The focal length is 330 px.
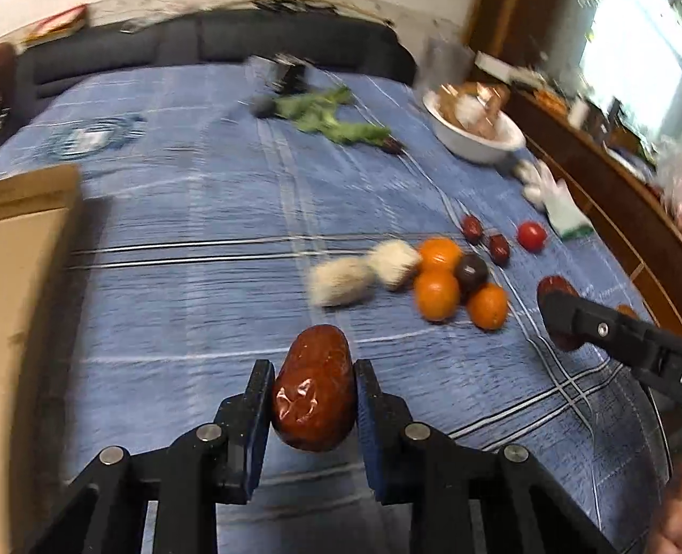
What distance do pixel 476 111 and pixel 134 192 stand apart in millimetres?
419

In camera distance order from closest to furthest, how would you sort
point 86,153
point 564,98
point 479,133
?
point 86,153, point 479,133, point 564,98

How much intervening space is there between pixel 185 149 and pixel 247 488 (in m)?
0.322

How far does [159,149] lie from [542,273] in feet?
1.325

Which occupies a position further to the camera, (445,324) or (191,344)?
(445,324)

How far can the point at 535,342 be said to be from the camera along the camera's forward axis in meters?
0.214

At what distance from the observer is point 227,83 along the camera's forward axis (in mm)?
461

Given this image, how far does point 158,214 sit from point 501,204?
347 mm

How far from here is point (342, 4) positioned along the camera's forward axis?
1087 millimetres

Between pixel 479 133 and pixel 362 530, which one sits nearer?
pixel 362 530

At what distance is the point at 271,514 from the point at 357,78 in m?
0.690

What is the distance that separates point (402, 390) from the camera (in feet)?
0.556

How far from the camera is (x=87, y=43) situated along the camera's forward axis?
0.769 meters

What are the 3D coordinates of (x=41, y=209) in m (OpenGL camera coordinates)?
(-0.255, 0.061, -0.190)

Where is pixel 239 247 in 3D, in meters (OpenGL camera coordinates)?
(-0.069, 0.021, -0.216)

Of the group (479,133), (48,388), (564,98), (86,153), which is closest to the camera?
(48,388)

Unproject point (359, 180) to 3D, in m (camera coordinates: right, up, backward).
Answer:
(0.018, 0.092, -0.303)

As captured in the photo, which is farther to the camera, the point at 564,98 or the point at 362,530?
the point at 564,98

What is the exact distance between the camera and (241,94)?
0.425 m

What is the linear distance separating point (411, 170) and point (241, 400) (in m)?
0.315

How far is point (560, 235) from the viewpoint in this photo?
1.092ft

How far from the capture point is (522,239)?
293mm

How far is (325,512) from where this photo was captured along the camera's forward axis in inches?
4.66
